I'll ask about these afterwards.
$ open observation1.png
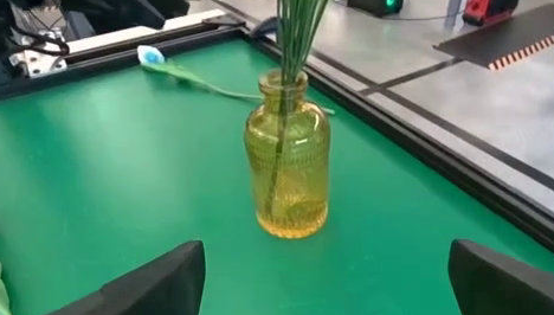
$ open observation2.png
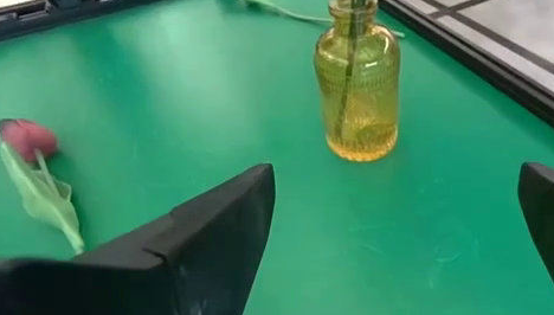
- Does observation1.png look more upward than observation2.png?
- yes
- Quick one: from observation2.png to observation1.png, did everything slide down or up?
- down
